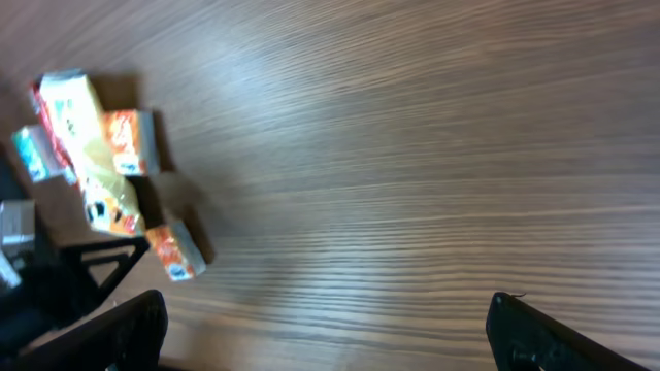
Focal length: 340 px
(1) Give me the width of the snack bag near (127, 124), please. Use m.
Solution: 0.05 meters
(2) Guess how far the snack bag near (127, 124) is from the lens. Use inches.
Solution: 15 inches
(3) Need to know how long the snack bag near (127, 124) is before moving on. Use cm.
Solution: 7 centimeters
